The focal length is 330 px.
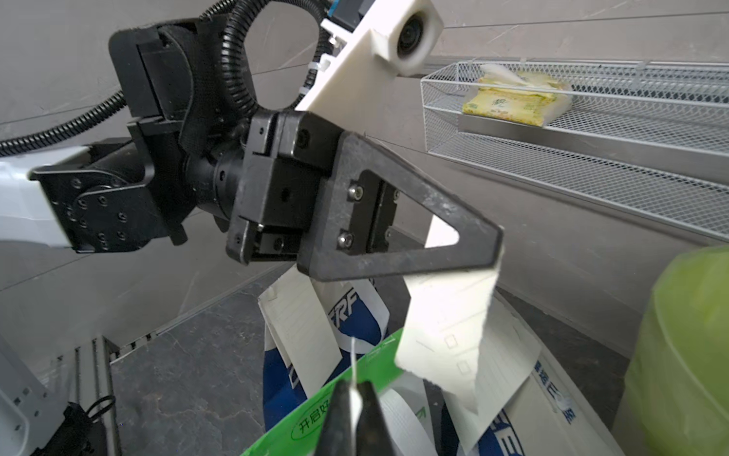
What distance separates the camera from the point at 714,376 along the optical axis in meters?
0.211

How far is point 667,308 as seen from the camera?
25.8 centimetres

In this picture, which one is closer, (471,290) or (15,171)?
(471,290)

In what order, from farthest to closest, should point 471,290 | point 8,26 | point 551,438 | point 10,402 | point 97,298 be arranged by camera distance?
point 97,298 → point 8,26 → point 10,402 → point 551,438 → point 471,290

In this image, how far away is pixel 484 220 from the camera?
0.405ft

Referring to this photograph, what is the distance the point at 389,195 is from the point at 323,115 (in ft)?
0.167

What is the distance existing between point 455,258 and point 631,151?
20.01 inches

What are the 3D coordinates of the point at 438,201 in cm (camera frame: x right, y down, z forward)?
(2.9, -1.0, 13.0)

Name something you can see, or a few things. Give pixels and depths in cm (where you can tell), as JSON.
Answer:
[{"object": "thin receipt scrap", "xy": [354, 365]}, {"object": "torn receipt strip", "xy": [444, 320], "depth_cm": 13.7}]

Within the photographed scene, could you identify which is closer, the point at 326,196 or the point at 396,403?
the point at 326,196

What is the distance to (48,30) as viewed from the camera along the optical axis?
0.497 metres

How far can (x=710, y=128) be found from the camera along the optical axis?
35.6 centimetres

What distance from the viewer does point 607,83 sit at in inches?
17.31

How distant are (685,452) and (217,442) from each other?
1.797 feet

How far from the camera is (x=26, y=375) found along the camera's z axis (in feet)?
1.254

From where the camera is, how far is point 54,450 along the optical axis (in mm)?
400

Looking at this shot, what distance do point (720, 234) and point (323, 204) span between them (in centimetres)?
43.7

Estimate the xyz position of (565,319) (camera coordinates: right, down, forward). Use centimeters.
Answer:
(39.3, 16.5, 65.6)
